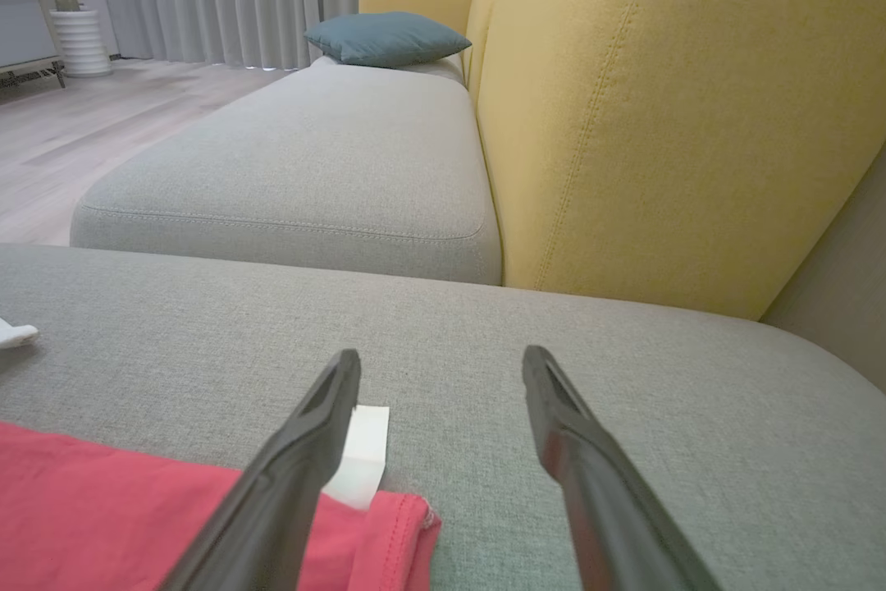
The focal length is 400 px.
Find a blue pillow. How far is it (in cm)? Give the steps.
Location: (385, 39)
Edge pixels: (314, 44), (461, 35)
Size in the image = √((461 - 314)² + (44 - 35)²) = 147 px
True size ≈ 52.0 cm
Distance from the camera = focal length · true size / size in the image = 400 · 52.0 / 147 = 141.5 cm
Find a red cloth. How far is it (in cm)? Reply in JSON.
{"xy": [50, 511], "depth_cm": 15.5}
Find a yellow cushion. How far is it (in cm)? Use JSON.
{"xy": [687, 117], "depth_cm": 33.5}
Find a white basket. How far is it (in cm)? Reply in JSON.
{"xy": [86, 60], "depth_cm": 244.5}
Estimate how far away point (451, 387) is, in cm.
23.7
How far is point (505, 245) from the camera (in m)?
0.55
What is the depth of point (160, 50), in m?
3.06
